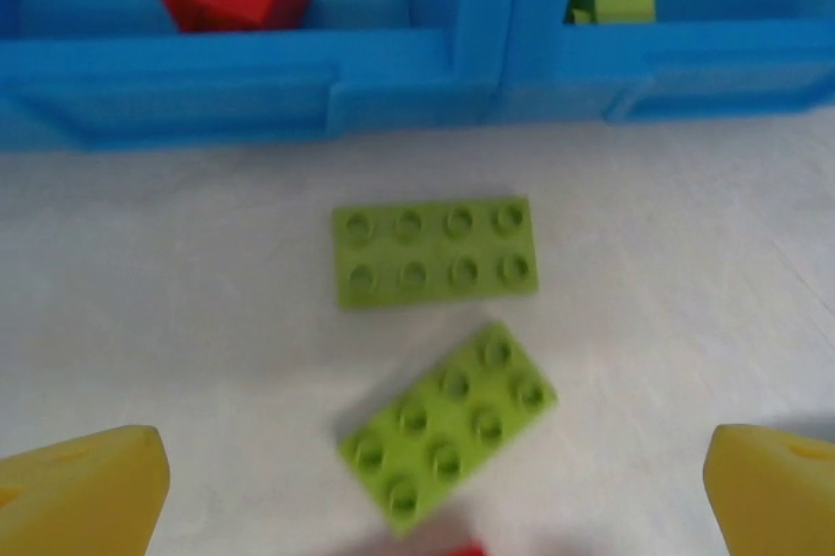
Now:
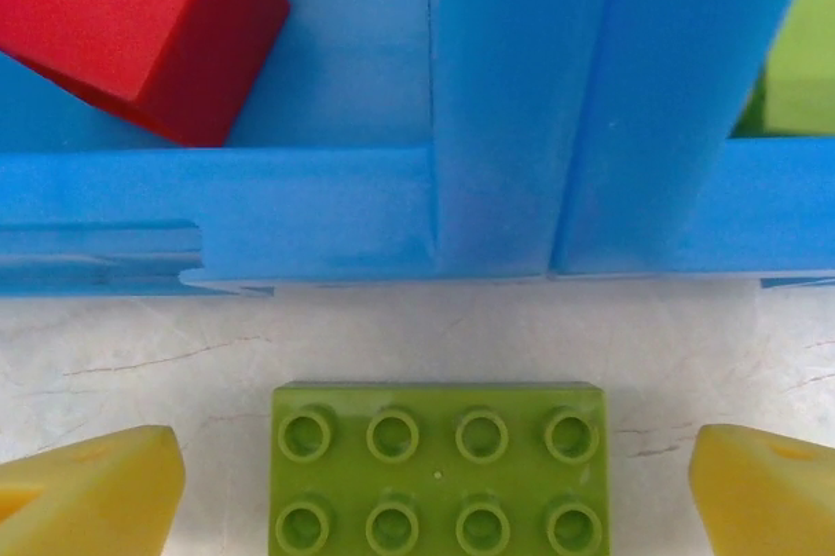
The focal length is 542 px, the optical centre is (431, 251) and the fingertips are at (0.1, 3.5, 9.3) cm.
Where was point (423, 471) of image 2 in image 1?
[428, 244]
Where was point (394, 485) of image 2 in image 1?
[412, 253]
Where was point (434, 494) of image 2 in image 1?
[436, 256]
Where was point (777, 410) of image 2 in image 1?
[626, 215]
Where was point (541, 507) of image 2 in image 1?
[498, 257]
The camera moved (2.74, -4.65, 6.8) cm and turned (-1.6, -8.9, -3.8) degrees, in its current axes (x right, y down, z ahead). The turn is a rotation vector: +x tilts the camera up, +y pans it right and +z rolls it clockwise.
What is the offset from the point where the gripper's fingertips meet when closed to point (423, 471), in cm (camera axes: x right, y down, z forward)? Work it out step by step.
In image 1: (428, 244)
Lens distortion: small
With the camera's turn undone = (428, 244) rotated by (1.6, 8.9, 3.8) degrees = (514, 231)
Parallax in y = 231 - 471 = -240 px
Pixels from centre = 231 - 251 = -20 px
Depth = (focal length * move down - pixels from centre * move ahead) / parallax = (542 * (-4.65) - (-20) * 6.8) / (-240) = (-2520.3 - (-136)) / (-240) = -2384.3 / (-240) = 9.9 cm
Right of the camera = (x - centre x) * depth / focal length = (423 - 431) * 9.9 / 542 = -0.1 cm
Down from the camera = (y - centre y) * depth / focal length = (471 - 251) * 9.9 / 542 = 4.0 cm
From the fingertips = (right, down, depth) - fingertips = (-0.1, 4.0, 9.9) - (0.1, 3.5, 9.3) = (-0.2, 0.5, 0.6) cm
Would the fingertips close on that exact spot? yes
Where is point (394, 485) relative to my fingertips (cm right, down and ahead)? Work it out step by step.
In image 1: (412, 253)
Lens distortion: small
With the camera's turn undone = (412, 253) rotated by (1.6, 8.9, 3.8) degrees = (497, 239)
Parallax in y = 239 - 485 = -246 px
Pixels from centre = 239 - 251 = -12 px
Depth = (focal length * move down - pixels from centre * move ahead) / parallax = (542 * (-4.65) - (-12) * 6.8) / (-246) = (-2520.3 - (-81.6)) / (-246) = -2438.7 / (-246) = 9.9 cm
Right of the camera = (x - centre x) * depth / focal length = (394 - 431) * 9.9 / 542 = -0.7 cm
Down from the camera = (y - centre y) * depth / focal length = (485 - 251) * 9.9 / 542 = 4.3 cm
From the fingertips = (right, down, depth) - fingertips = (-0.7, 4.3, 9.9) - (0.1, 3.5, 9.3) = (-0.8, 0.8, 0.6) cm
Would the fingertips close on that exact spot? yes
